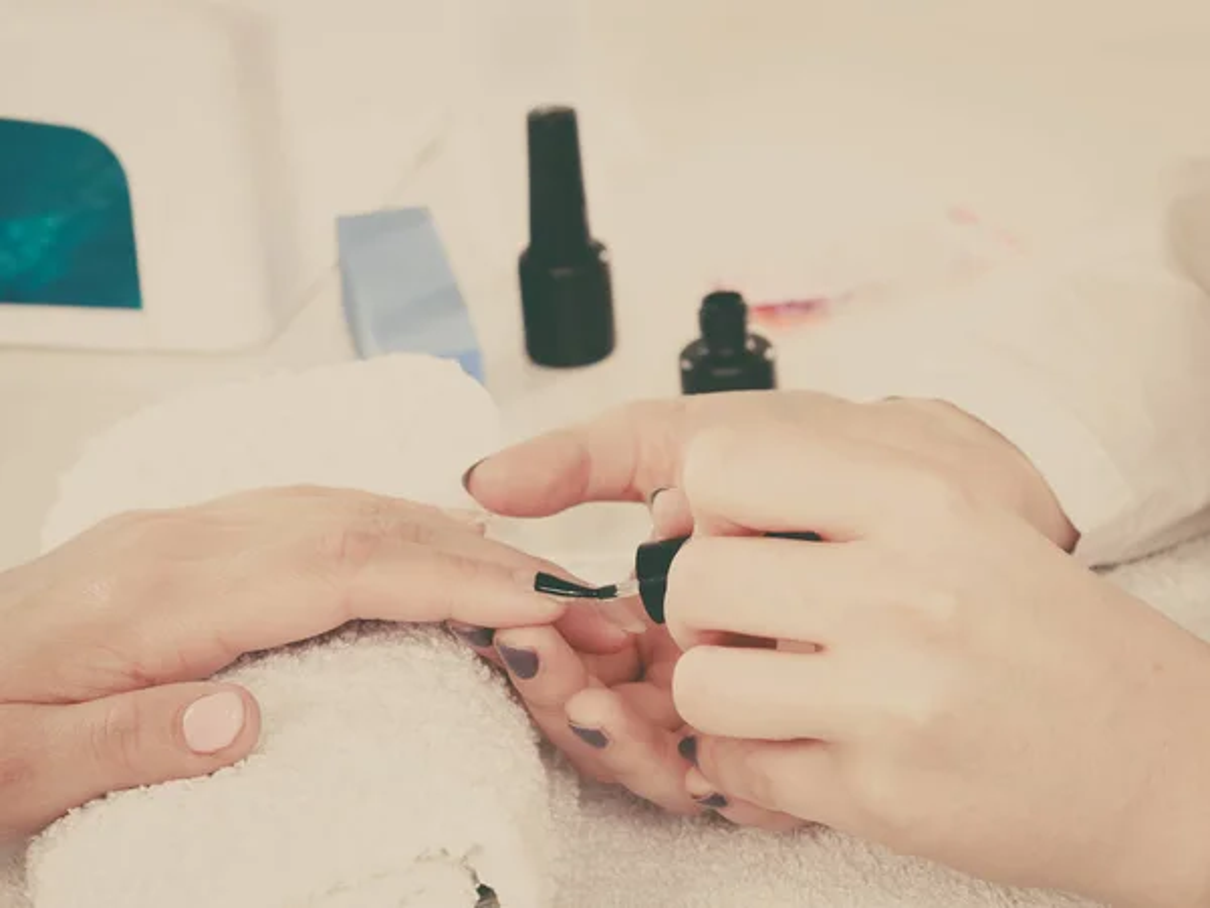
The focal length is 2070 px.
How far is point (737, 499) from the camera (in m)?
0.446
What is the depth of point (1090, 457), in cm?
55.3
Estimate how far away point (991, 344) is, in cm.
59.1
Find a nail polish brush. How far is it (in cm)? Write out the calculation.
Location: (642, 578)
Edges: (535, 590), (821, 537)
Span in the image = √((821 - 535)² + (590 - 537)²) = 291 px
Real span ≈ 6.5 cm
Depth = focal length × real span / span in the image = 2070 × 6.5 / 291 = 46.2 cm
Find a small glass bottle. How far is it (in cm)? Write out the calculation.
Location: (727, 350)
Edges: (718, 291), (733, 390)
Span in the image = √((733 - 718)² + (390 - 291)²) = 100 px
Real span ≈ 3.1 cm
Depth = focal length × real span / span in the image = 2070 × 3.1 / 100 = 64.2 cm
